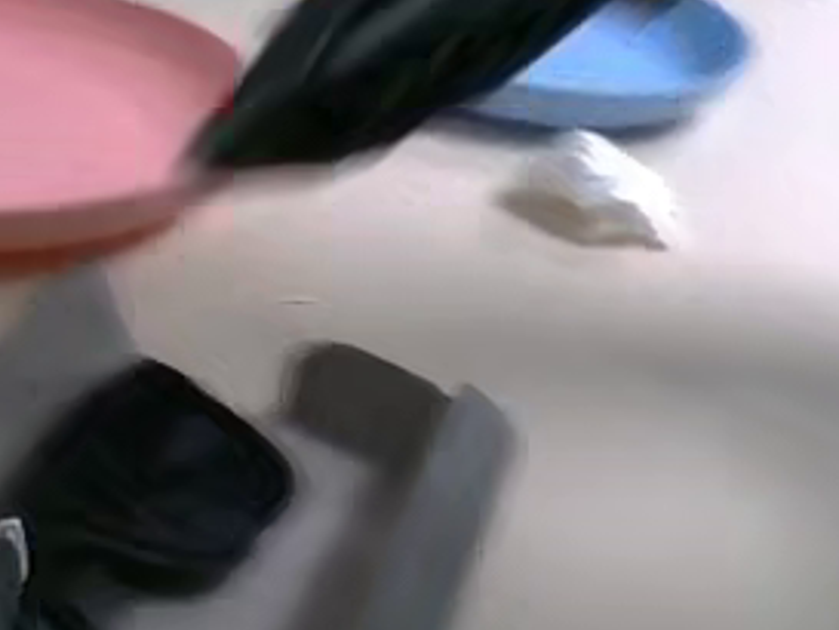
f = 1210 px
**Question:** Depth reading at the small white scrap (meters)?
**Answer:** ~0.408 m.

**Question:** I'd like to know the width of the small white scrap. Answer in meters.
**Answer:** ~0.035 m.

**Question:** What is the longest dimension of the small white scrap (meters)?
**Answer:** ~0.059 m.

